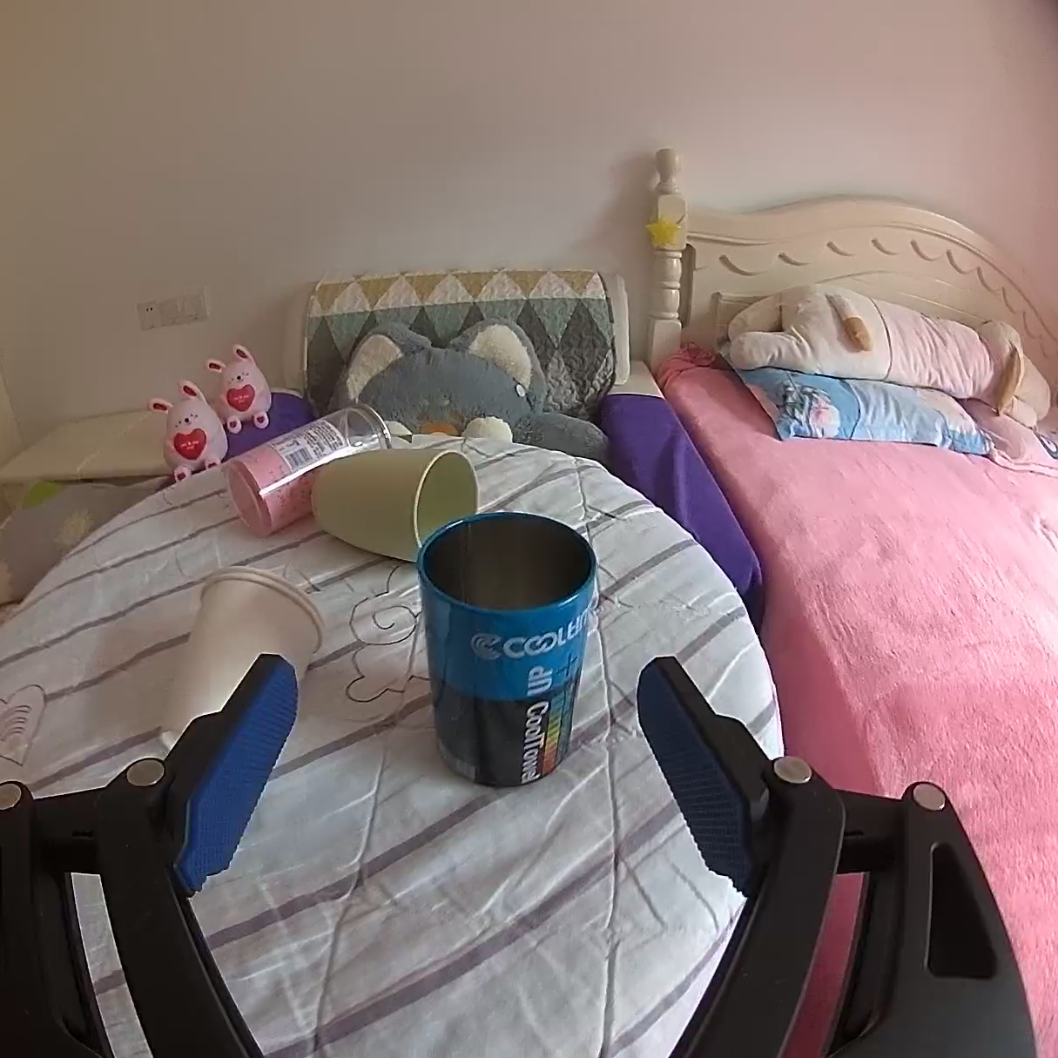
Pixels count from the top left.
Input: Tell me if the blue cup near (508,652) is wider than 0.03 meters. True or false?
Output: true
Input: Can you tell how far the bench near (388,870) is from the camera?
Output: 0.193 meters
Input: Range to the blue cup near (508,652)?
Output: 0.179 meters
